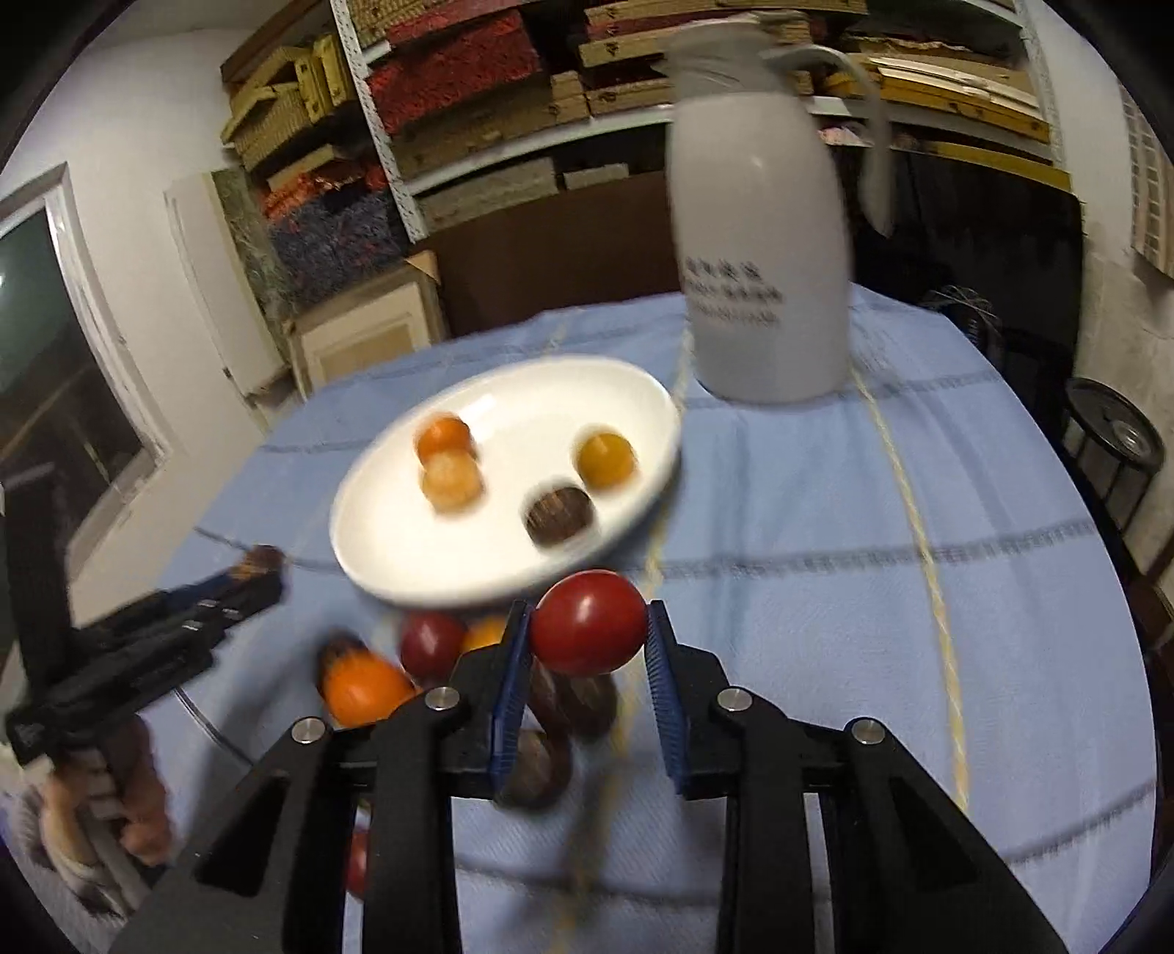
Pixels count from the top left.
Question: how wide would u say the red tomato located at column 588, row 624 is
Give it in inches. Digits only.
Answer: 1.2

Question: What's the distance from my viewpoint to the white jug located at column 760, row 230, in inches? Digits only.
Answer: 9.4

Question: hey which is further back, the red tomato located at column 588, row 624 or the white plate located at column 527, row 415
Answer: white plate

